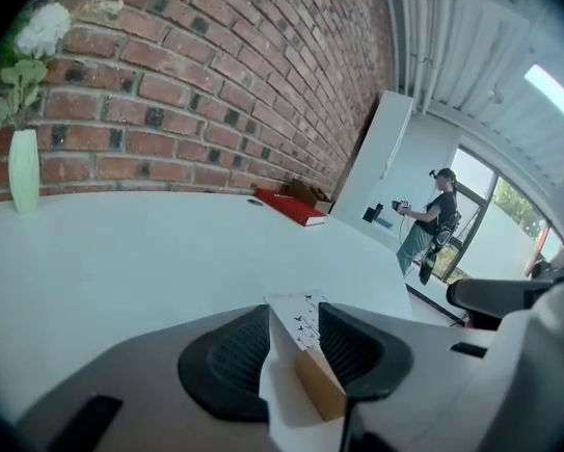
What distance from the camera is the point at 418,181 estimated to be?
5.743ft

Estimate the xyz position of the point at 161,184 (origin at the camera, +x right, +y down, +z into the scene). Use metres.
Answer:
(-0.292, -0.102, 0.328)

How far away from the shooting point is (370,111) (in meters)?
1.068

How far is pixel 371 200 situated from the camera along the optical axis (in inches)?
47.21

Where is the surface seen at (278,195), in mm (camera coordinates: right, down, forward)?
(-13, -117, 601)

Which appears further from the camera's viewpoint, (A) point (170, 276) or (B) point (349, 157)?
(B) point (349, 157)

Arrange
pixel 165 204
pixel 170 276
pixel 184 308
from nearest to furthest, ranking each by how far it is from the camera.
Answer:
pixel 184 308
pixel 170 276
pixel 165 204

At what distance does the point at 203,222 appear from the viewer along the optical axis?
0.289m

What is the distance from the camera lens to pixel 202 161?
0.383 m

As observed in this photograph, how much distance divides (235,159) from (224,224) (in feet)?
0.824

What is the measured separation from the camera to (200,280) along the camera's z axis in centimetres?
17.3

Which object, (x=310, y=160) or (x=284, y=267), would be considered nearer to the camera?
(x=284, y=267)

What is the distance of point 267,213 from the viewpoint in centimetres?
46.9

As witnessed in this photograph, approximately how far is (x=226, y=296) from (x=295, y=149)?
650mm

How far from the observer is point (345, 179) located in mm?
1396

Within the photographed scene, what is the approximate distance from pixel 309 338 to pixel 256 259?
14.9cm

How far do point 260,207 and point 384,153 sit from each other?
115.5 cm

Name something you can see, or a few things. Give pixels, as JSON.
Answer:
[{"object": "vase", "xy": [23, 168]}]
